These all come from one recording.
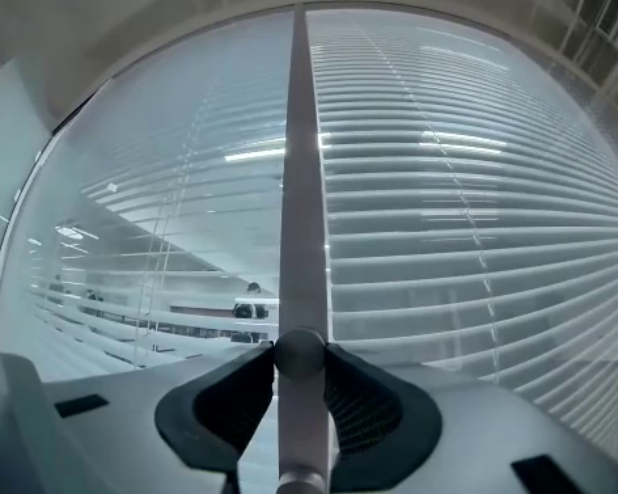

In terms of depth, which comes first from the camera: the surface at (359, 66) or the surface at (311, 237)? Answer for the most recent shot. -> the surface at (311, 237)
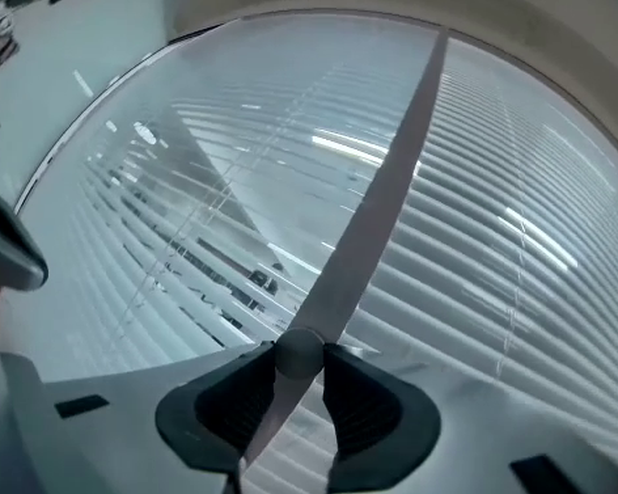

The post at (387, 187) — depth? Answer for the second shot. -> 151mm
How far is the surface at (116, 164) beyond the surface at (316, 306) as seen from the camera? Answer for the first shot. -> 107mm
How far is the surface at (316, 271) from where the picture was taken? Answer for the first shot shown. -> 129mm
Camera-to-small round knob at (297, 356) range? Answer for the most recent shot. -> 109mm
